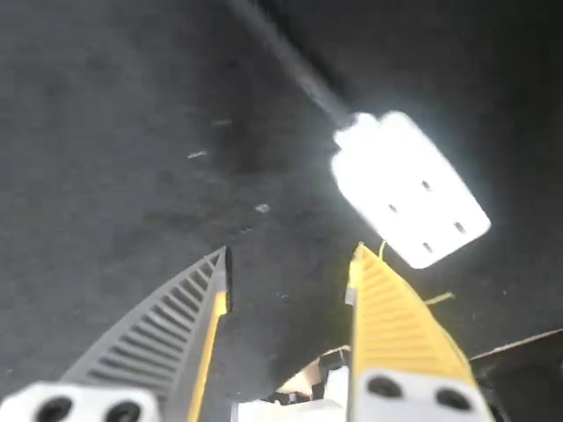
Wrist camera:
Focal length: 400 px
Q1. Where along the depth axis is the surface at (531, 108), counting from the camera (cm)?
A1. 13.6 centimeters

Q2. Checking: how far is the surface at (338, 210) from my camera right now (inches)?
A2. 6.1 inches

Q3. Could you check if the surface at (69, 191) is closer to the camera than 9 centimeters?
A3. no

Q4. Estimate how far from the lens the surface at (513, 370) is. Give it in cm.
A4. 22.4 centimeters

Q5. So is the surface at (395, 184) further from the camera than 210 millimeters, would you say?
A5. no

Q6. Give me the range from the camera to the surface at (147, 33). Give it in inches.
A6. 4.7 inches

